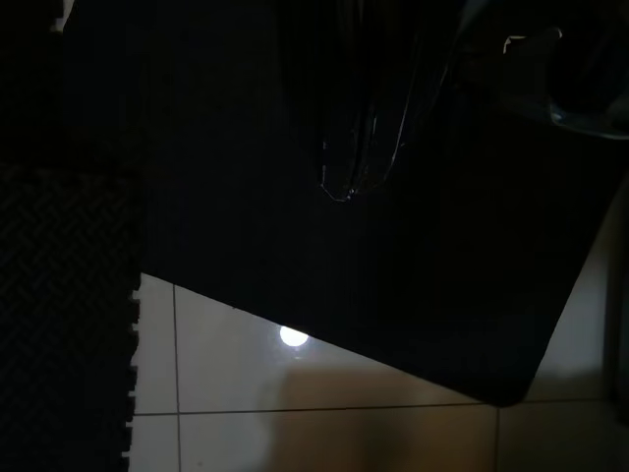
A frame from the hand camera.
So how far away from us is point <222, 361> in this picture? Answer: approximately 617 mm
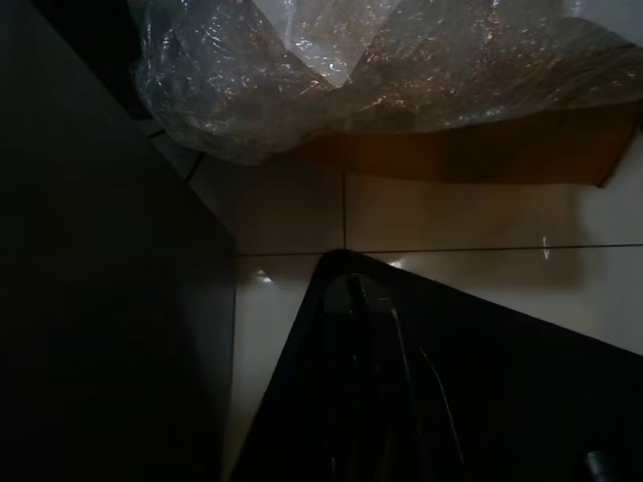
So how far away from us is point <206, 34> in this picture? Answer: approximately 377 mm
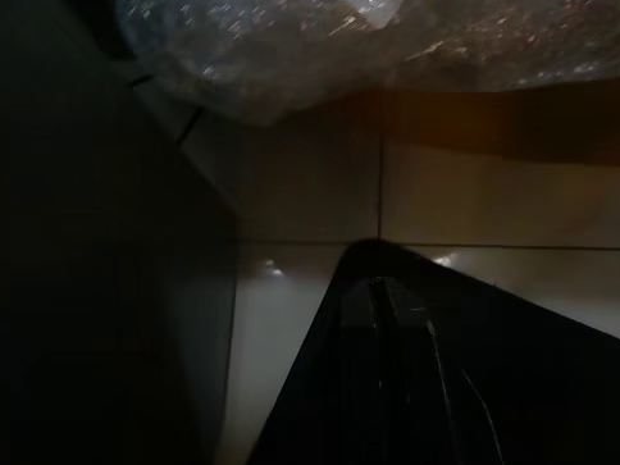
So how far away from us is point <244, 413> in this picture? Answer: approximately 613 mm
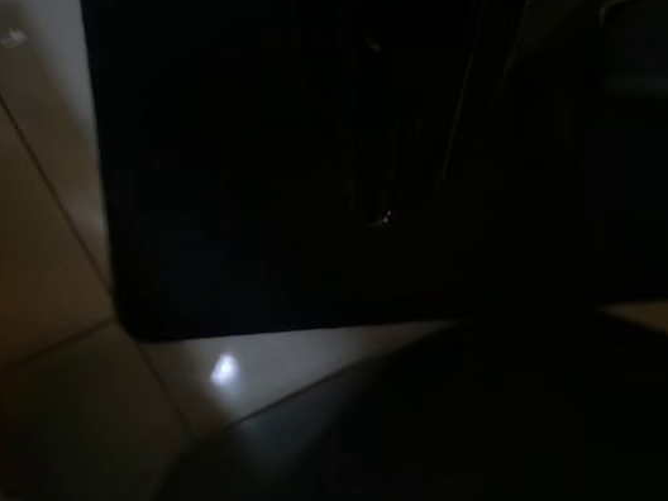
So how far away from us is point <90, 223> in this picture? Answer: approximately 545 mm
